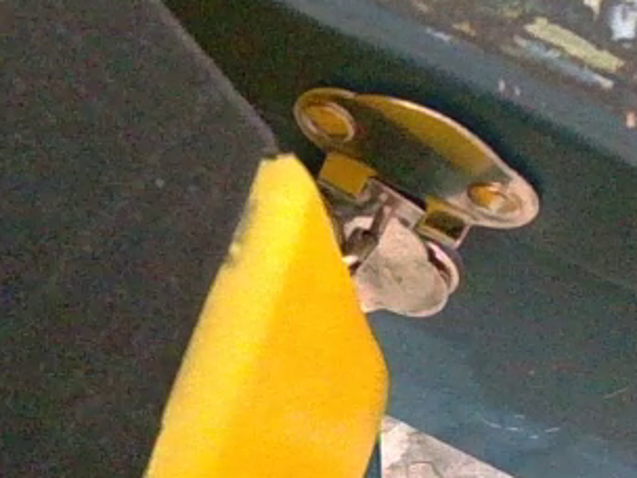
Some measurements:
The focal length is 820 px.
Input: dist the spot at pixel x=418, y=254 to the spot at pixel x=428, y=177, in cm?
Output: About 1.2 cm, straight-line.
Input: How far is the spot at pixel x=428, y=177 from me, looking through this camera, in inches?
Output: Estimated at 3.2 in.
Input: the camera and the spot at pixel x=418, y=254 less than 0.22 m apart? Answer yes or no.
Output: Yes
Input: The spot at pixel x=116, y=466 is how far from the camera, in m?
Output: It's 0.053 m away.
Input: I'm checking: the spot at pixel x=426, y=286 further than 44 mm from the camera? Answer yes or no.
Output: Yes
